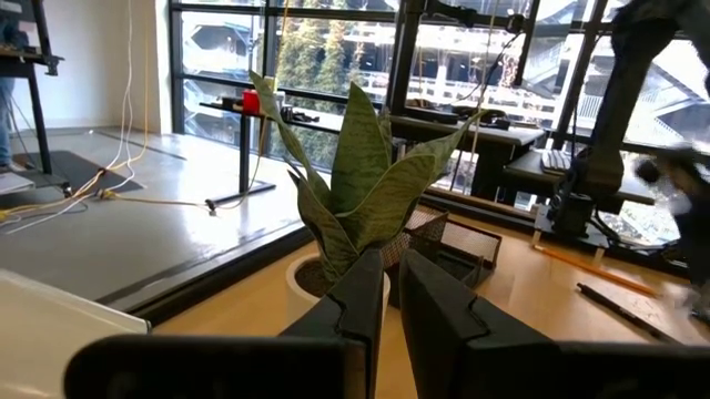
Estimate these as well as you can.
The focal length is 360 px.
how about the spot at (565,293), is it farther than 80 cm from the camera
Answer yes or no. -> no
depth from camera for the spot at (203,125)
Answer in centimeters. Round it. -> 405 cm
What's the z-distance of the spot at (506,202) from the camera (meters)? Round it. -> 1.02 m
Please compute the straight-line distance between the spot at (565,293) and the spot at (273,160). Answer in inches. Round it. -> 130 in
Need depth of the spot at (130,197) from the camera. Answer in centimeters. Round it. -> 265 cm
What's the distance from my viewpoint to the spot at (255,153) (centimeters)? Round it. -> 353 cm
